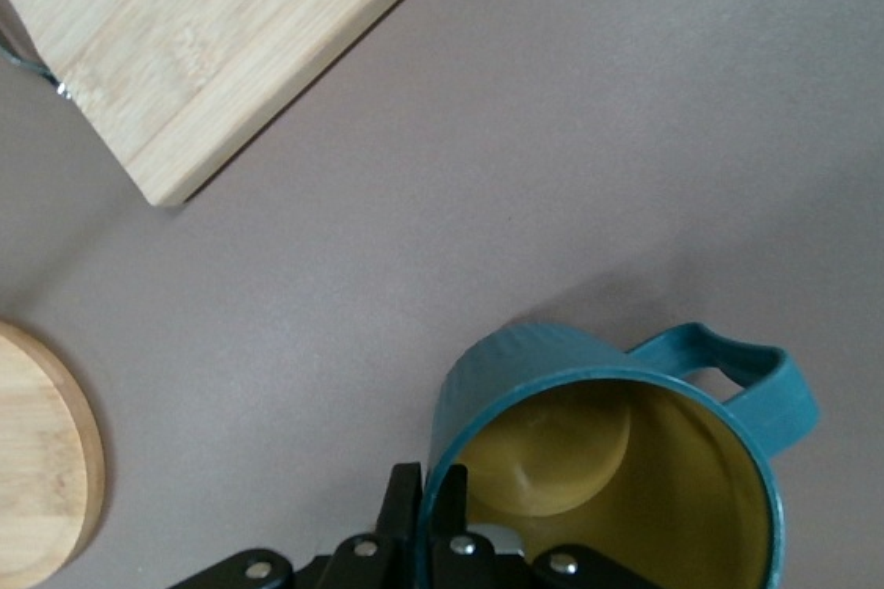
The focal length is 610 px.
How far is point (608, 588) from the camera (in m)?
0.101
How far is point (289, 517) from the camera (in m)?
0.262
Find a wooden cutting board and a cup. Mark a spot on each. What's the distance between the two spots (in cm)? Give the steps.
Wooden cutting board: at (33, 470), depth ≈ 27.4 cm
Cup: at (588, 445), depth ≈ 20.9 cm
Offset across the image ≈ 24.1 cm
Depth offset = 27.4 − 20.9 = 6.5 cm
Total distance = √(offset across the image² + depth offset²) = √(24.1² + 6.5²) = 25.0 cm
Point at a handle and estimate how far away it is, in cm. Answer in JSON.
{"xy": [776, 407], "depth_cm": 14.9}
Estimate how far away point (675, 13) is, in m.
0.208
